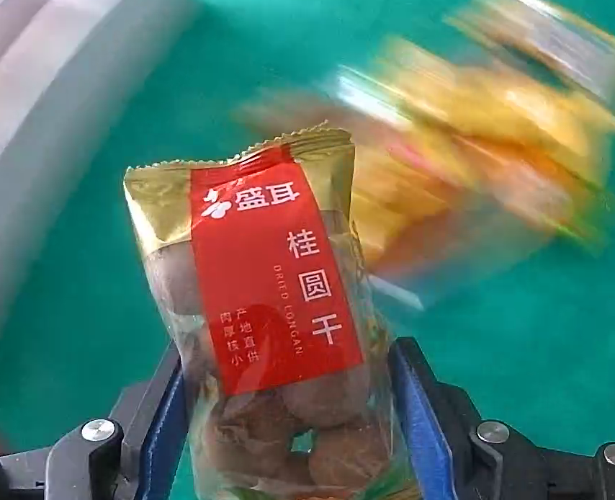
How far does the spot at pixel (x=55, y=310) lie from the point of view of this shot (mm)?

Approx. 332 mm

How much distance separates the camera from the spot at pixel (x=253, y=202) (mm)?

Approx. 106 mm

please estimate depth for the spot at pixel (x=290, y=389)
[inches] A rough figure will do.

Approx. 4 in

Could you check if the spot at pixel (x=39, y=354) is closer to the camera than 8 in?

Nope

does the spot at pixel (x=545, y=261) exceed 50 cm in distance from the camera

Nope

